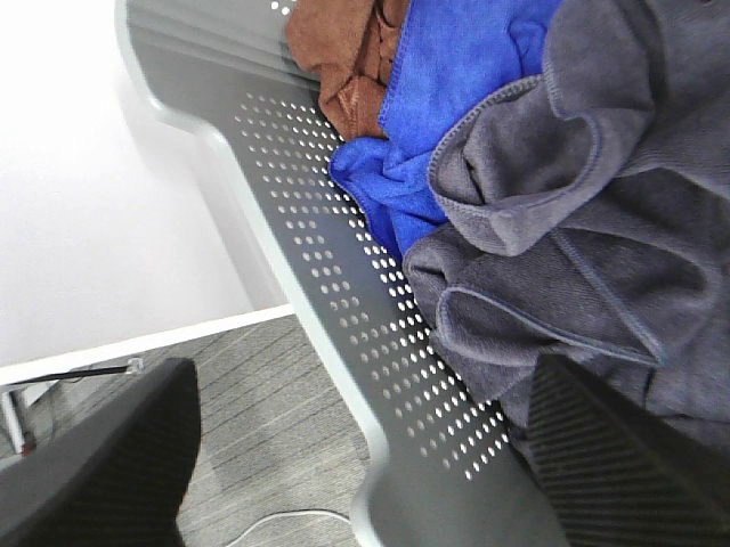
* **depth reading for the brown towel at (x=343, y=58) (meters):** 0.361
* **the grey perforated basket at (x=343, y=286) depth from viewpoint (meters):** 0.307
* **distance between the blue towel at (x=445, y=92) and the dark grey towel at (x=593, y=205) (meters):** 0.117
